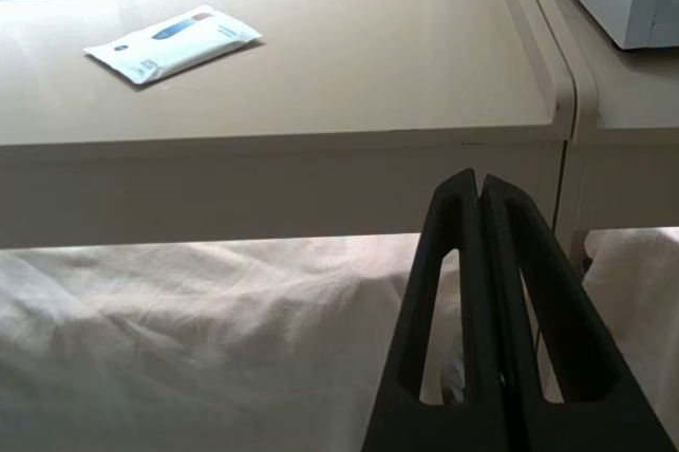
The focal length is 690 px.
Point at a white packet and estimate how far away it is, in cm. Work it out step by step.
Position in the image: (174, 43)
Edge pixels: (110, 69), (240, 20)
Size in the image = √((240 - 110)² + (69 - 20)²) = 139 px
Physical size ≈ 12.1 cm
Depth = focal length × physical size / size in the image = 690 × 12.1 / 139 = 60.1 cm
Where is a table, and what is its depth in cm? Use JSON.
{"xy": [166, 185], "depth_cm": 51.8}
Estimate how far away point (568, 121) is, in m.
0.50
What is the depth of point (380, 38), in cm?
61.6
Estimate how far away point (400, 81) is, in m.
0.55
